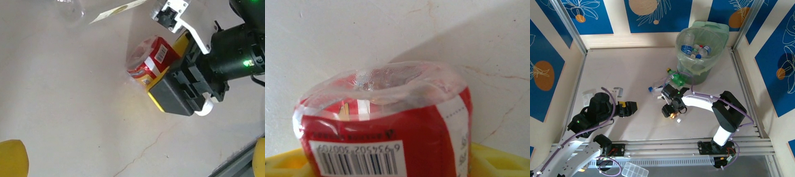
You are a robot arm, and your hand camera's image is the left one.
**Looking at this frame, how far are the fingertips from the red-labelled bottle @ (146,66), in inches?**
~9.4 inches

